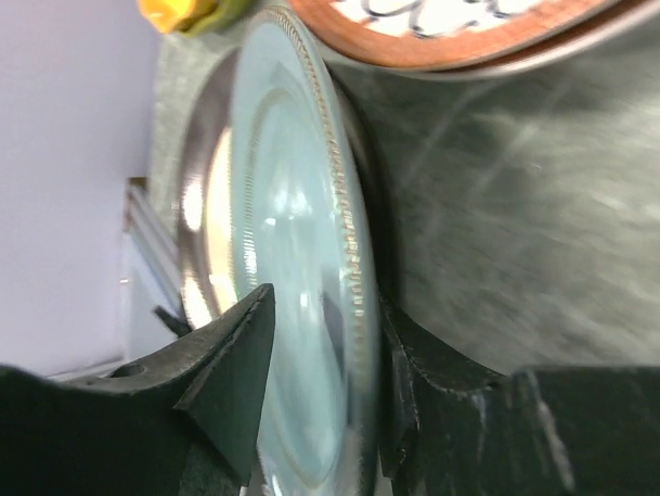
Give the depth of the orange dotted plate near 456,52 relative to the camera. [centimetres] About 11.4 centimetres.
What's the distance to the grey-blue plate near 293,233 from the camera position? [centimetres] About 21.0 centimetres.
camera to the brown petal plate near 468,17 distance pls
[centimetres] About 12.1 centimetres.
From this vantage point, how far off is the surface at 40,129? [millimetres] About 423 millimetres.
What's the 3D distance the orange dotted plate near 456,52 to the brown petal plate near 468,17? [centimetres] About 1.6 centimetres.
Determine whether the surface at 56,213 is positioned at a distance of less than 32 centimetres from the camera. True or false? False.
